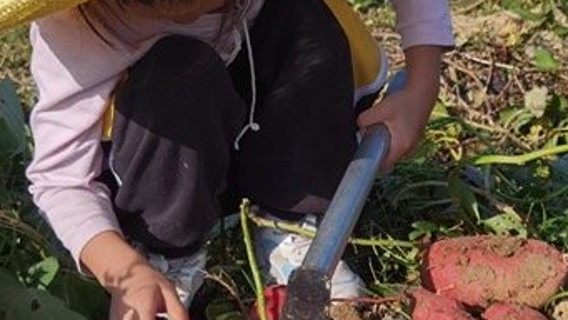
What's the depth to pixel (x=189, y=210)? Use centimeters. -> 136.4 cm
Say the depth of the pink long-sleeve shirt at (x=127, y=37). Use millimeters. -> 1343 mm
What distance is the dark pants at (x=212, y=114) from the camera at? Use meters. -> 1.351 m
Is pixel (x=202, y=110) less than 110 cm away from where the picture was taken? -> no
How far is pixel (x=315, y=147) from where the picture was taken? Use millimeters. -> 1407 mm
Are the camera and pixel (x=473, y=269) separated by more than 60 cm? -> yes
